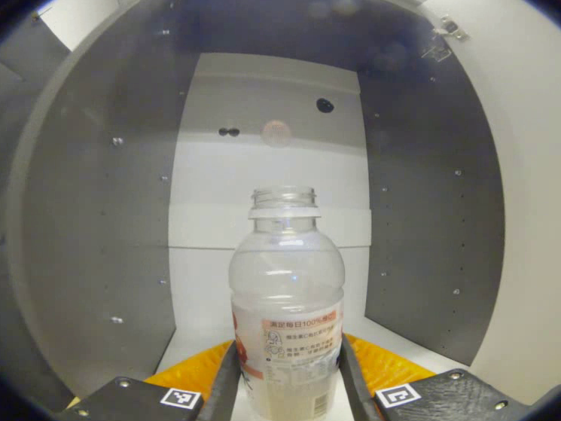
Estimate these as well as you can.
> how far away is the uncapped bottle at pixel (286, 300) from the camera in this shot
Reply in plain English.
100 mm from the camera.
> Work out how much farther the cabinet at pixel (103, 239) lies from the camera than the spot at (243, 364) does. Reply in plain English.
49 mm behind.
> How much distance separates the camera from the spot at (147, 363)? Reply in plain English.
191 mm from the camera.
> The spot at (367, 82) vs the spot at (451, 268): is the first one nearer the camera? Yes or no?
no
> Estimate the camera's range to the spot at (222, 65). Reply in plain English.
It's roughly 415 mm from the lens.
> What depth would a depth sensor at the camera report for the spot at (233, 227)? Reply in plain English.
Roughly 387 mm from the viewpoint.
